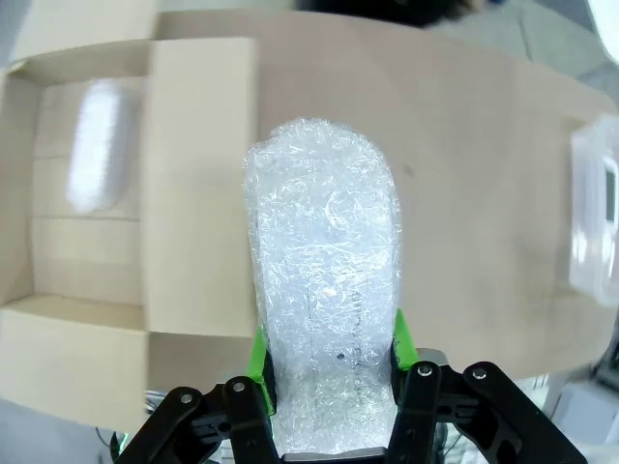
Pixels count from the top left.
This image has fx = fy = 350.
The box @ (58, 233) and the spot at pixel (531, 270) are 784 mm apart.
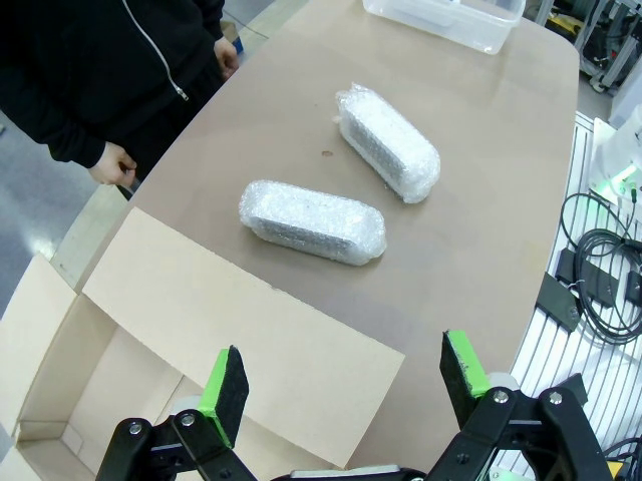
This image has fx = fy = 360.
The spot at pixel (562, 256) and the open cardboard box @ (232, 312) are 590 mm apart.
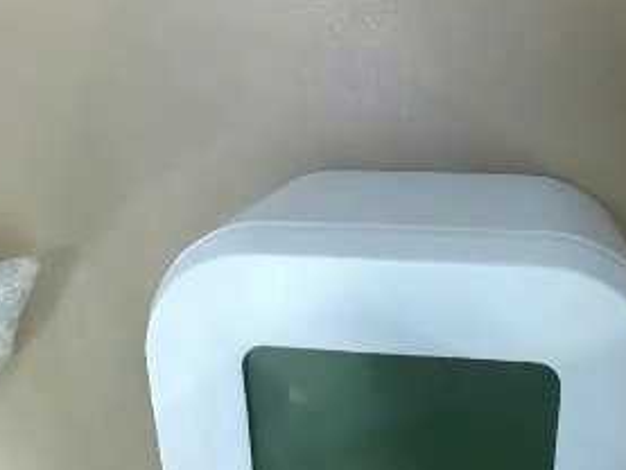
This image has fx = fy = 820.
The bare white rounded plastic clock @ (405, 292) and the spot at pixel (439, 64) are 57 mm apart.
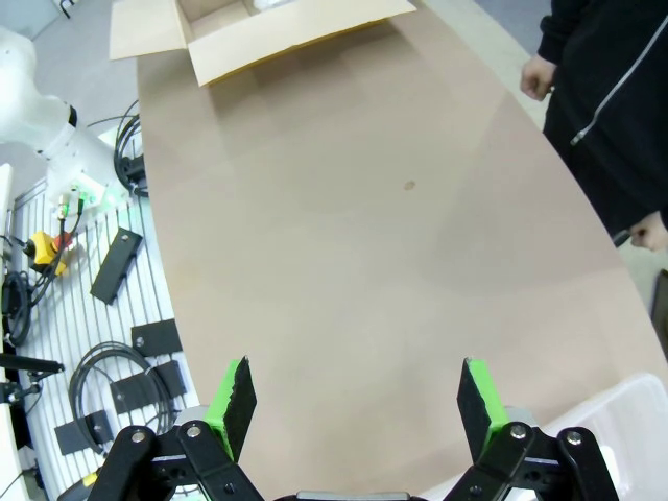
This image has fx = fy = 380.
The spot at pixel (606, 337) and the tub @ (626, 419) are 116 mm apart.
